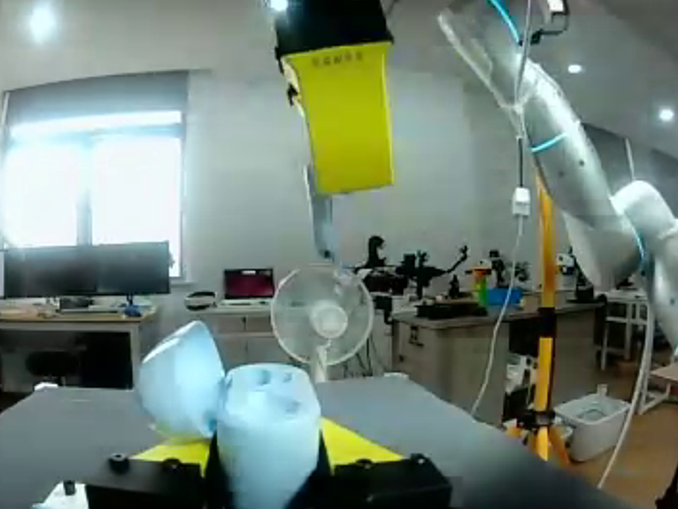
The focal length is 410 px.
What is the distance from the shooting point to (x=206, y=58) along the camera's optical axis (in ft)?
8.225

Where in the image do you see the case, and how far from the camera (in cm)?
[242,410], 8.8 cm

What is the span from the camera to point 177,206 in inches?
104.57

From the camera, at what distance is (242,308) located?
7.190 ft

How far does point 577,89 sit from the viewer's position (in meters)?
3.042

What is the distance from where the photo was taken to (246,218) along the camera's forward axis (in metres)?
2.689

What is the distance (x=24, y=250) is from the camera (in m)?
2.020

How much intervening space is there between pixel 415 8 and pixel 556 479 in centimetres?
262.0

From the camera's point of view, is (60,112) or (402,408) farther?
(60,112)

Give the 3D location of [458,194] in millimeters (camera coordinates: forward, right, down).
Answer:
(3003, 925, -455)

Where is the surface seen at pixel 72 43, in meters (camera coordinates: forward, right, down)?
(1.966, -1.677, -1.444)

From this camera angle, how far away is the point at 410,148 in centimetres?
295.0

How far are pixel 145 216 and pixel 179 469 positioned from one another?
2.891 metres

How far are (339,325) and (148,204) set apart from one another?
6.903 feet

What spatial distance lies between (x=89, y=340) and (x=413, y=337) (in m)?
1.653

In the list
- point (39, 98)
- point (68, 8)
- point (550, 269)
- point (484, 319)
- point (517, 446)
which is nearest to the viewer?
point (517, 446)

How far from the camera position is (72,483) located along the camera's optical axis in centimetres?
25.8
